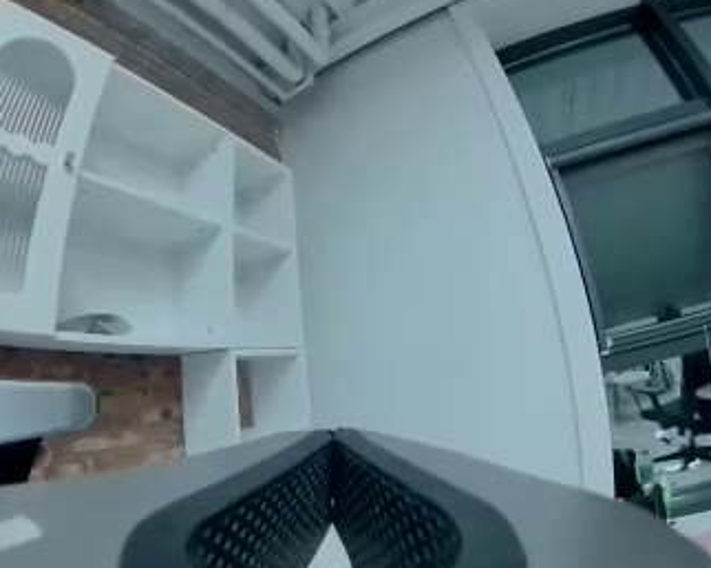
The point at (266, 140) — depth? 61.6 inches.
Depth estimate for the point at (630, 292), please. 43.0 inches.
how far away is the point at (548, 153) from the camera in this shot 46.9 inches.
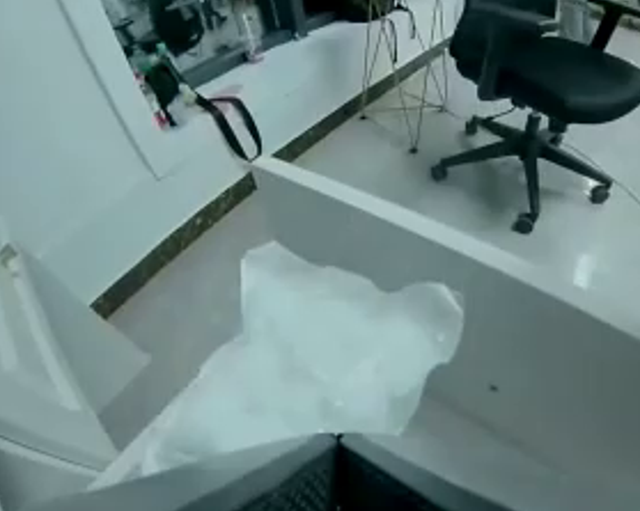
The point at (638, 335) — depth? 4.1 inches.
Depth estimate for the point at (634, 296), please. 32.0 inches.
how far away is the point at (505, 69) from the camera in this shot 31.4 inches.
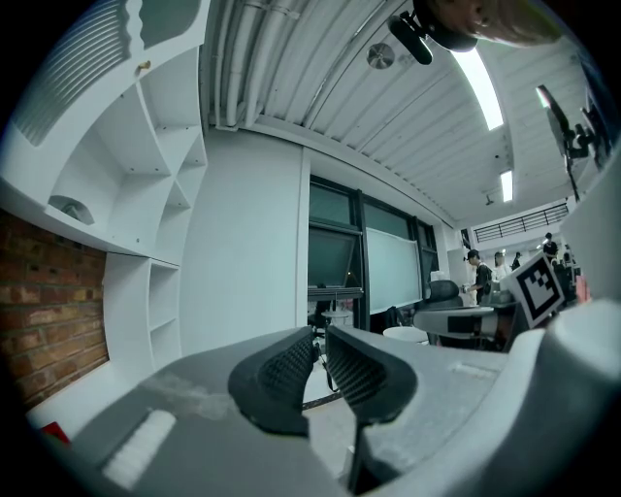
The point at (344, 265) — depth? 72.4 inches.
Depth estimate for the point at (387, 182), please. 72.0 inches.
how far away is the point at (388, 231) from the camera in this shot 88.1 inches.
